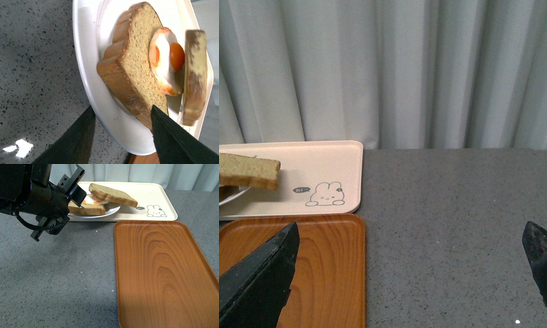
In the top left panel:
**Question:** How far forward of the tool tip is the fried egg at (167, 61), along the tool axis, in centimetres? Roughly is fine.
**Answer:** 6 cm

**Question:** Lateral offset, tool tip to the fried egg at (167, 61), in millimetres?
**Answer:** 54 mm right

